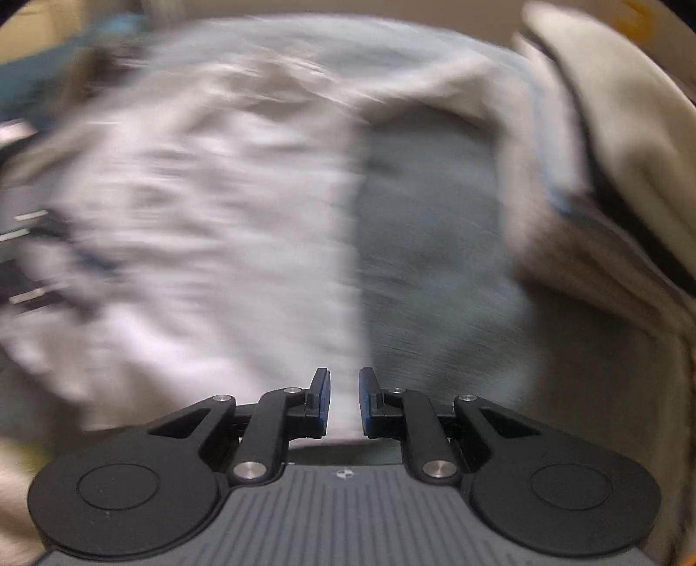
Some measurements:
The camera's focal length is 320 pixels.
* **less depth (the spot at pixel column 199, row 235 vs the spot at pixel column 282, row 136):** The spot at pixel column 199, row 235
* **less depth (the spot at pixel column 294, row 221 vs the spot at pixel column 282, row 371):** The spot at pixel column 282, row 371
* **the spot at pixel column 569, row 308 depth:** 258 mm
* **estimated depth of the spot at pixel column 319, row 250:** 274 mm
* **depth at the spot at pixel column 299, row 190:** 307 mm
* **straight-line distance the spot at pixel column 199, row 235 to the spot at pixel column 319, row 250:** 118 mm
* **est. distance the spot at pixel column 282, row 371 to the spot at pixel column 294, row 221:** 137 mm
